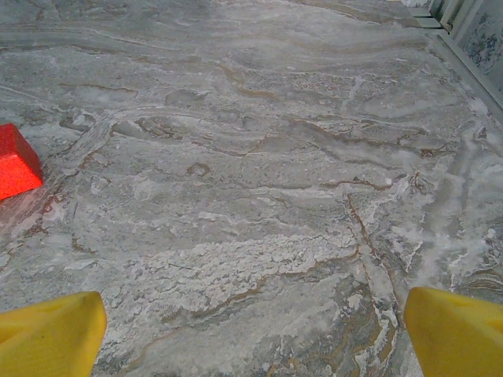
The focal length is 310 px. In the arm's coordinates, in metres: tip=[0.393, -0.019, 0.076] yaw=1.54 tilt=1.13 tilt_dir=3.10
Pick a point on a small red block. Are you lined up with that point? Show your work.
Small red block: at (16, 161)
Going straight down, the gripper lands at: (252, 349)
Error right in the image ≈ -0.130 m
Error up in the image ≈ 0.088 m
Image right, in the arm's axes = (cos(yaw), sin(yaw)) = (cos(1.54), sin(1.54)) = (0.031, 1.000)
Image up, in the arm's axes = (-sin(yaw), cos(yaw)) = (-1.000, 0.031)
Move = error right × image right + error up × image up = -0.130 × (0.031, 1.000) + 0.088 × (-1.000, 0.031) = (-0.092, -0.127) m
New position = tip + move = (0.393, -0.019) + (-0.092, -0.127) = (0.301, -0.146) m
Distance to move = √((-0.092)² + (-0.127)²) = 0.157 m
Lined up (within 0.02 m)? 0.157 ≥ 0.02, so no
